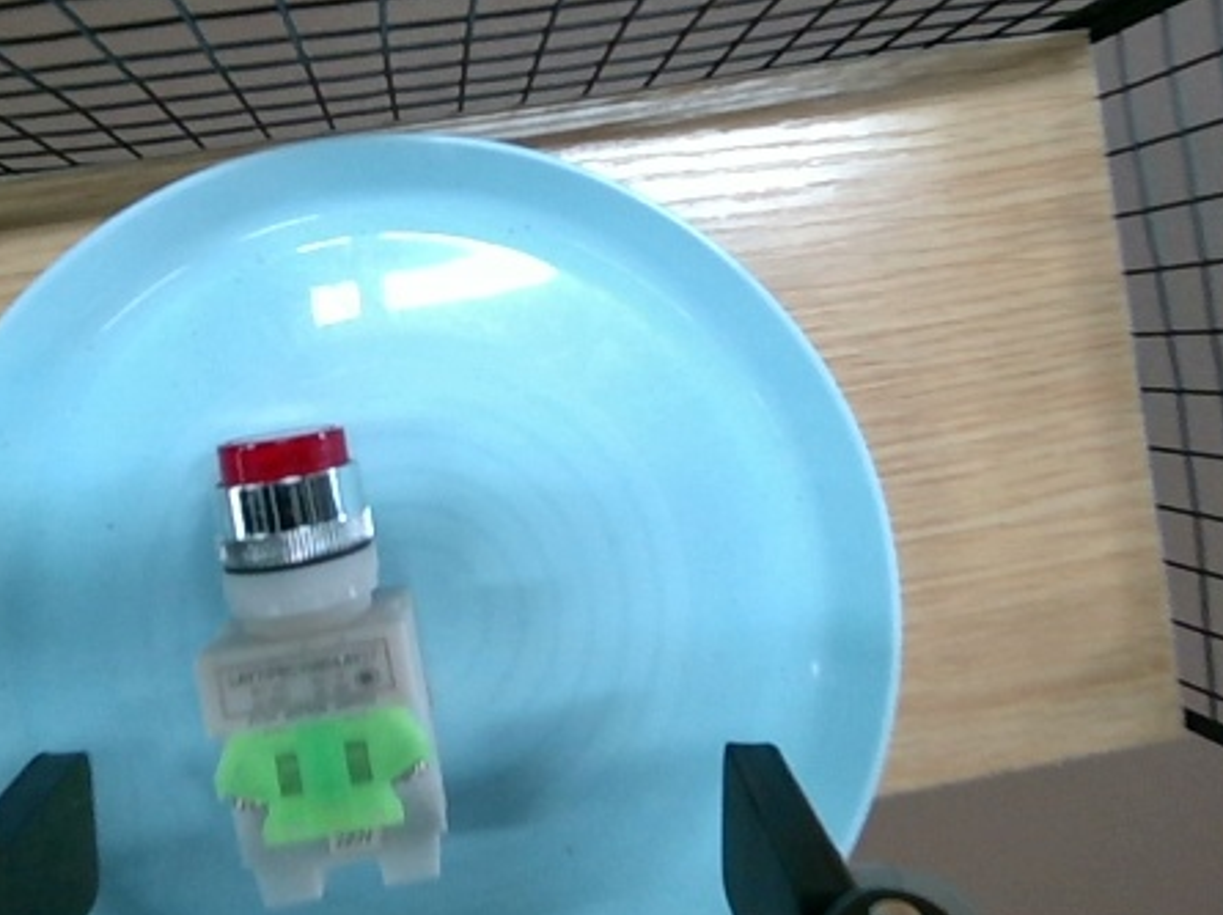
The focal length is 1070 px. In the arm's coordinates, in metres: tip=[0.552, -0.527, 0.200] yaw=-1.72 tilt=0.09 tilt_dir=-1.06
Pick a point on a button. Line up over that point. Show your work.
Button: at (306, 666)
Going straight down, the gripper lands at: (413, 707)
Gap right in the image ≈ -0.019 m
Gap up in the image ≈ 0.008 m
Image right, in the arm's axes = (cos(yaw), sin(yaw)) = (cos(-1.72), sin(-1.72)) = (-0.149, -0.989)
Image up, in the arm's axes = (-sin(yaw), cos(yaw)) = (0.989, -0.149)
Move = gap right × image right + gap up × image up = -0.019 × (-0.149, -0.989) + 0.008 × (0.989, -0.149) = (0.011, 0.018) m
New position = tip + move = (0.552, -0.527) + (0.011, 0.018) = (0.563, -0.509) m
Length of the move = √(0.011² + 0.018²) = 0.021 m
Already lined up (within 0.02 m)? 0.021 ≥ 0.02, so no
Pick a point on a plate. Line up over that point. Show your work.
Plate: at (638, 495)
Going straight down, the gripper lands at: (413, 707)
Gap right in the image ≈ 0.047 m
Gap up in the image ≈ 0.033 m
Image right, in the arm's axes = (cos(yaw), sin(yaw)) = (cos(-1.72), sin(-1.72)) = (-0.149, -0.989)
Image up, in the arm's axes = (-sin(yaw), cos(yaw)) = (0.989, -0.149)
Move = gap right × image right + gap up × image up = 0.047 × (-0.149, -0.989) + 0.033 × (0.989, -0.149) = (0.026, -0.051) m
New position = tip + move = (0.552, -0.527) + (0.026, -0.051) = (0.578, -0.578) m
Length of the move = √(0.026² + (-0.051)²) = 0.057 m
Already lined up (within 0.02 m)? 0.057 ≥ 0.02, so no
